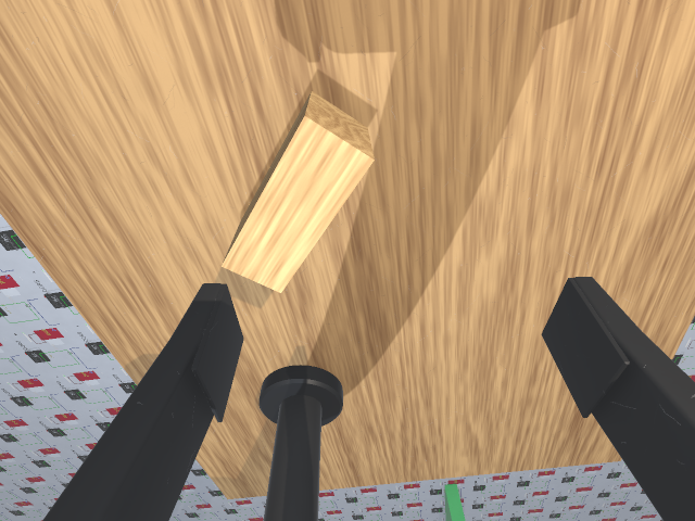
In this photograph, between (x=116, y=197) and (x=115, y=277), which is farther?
(x=115, y=277)

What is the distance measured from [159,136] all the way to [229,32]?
84mm

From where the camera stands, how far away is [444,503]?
2.21m

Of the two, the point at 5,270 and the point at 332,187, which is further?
the point at 5,270

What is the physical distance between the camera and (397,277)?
32.8cm

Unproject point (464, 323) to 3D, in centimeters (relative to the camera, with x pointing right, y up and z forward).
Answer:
(11.2, -6.1, 36.2)

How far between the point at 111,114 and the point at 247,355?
24.1 cm

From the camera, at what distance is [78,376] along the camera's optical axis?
148.4 cm

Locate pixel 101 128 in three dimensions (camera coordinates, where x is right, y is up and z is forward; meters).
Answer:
(-0.163, 0.087, 0.250)

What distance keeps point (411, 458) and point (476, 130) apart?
0.43 metres

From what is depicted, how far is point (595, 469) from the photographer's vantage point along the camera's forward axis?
78.88 inches

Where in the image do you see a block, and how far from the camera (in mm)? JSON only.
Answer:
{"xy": [300, 193], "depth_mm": 216}

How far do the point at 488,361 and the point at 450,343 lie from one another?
0.05 m

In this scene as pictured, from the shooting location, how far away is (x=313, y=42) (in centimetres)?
22.4

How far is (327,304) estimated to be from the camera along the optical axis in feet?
1.13

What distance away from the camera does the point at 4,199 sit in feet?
0.91

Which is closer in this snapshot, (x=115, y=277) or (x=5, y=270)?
(x=115, y=277)

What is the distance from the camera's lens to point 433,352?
385 millimetres
